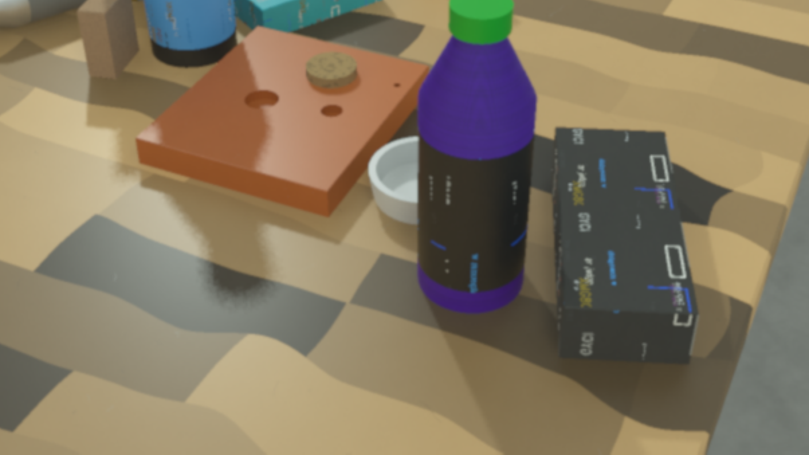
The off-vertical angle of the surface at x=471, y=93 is 26 deg.
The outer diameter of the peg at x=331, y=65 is 34 millimetres.
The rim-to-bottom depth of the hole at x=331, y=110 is 6 millimetres.
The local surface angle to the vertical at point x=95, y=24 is 0 deg.
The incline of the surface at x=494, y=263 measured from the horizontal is 90 deg.
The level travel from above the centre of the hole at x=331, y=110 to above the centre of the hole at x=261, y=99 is 47 millimetres.
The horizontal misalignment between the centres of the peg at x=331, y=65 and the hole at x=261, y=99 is 52 millimetres.
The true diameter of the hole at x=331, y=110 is 14 millimetres.
